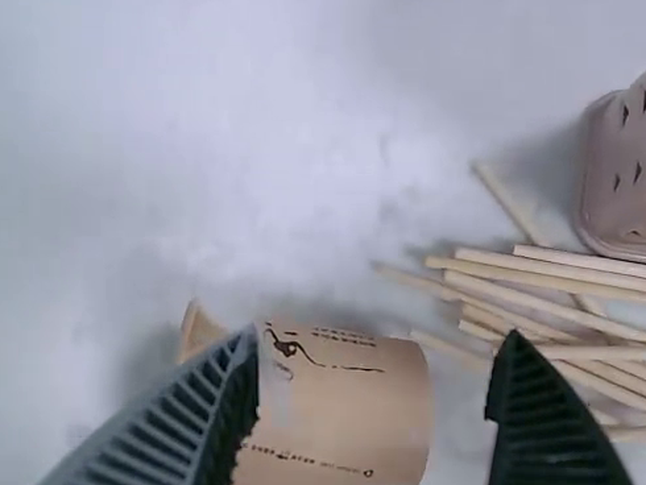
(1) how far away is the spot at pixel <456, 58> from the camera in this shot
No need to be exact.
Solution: 27 cm.
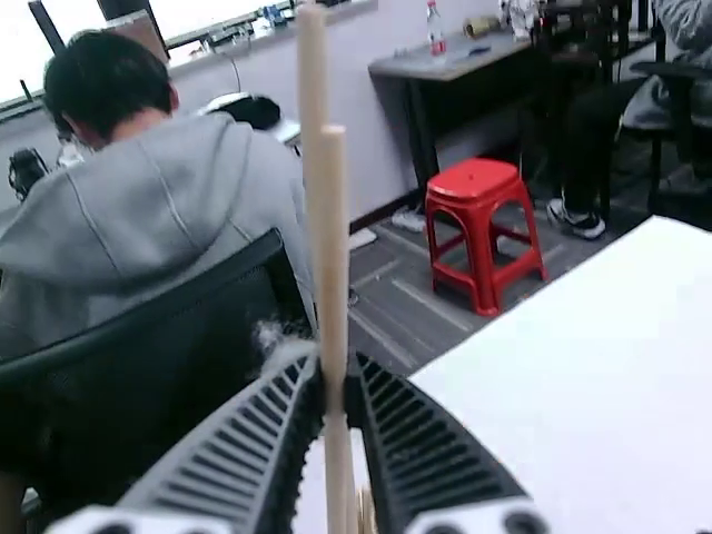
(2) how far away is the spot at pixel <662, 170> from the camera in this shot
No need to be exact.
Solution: 235 cm.
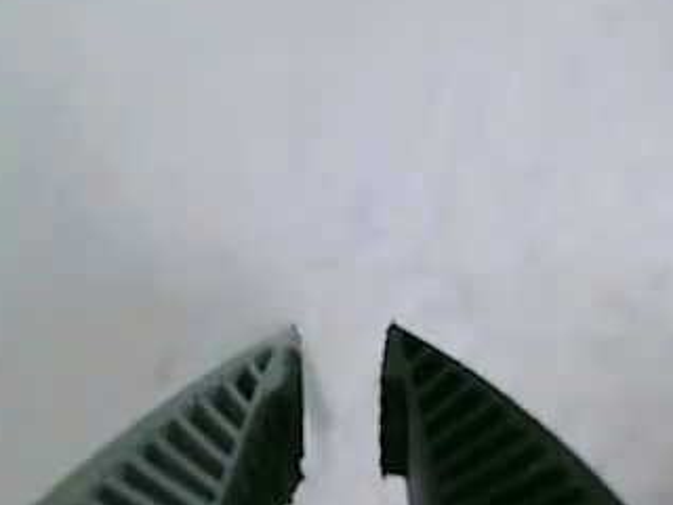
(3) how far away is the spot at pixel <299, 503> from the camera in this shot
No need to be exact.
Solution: 21 cm.
